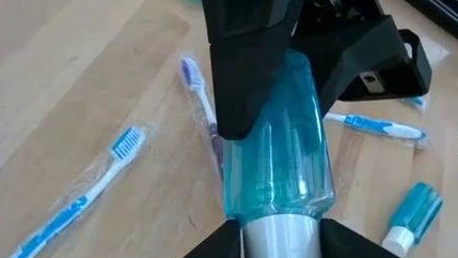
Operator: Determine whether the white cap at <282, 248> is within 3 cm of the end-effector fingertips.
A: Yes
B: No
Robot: A
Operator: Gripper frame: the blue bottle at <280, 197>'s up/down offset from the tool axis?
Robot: Up 1.3 cm
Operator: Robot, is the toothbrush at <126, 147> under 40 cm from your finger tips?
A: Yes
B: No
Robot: A
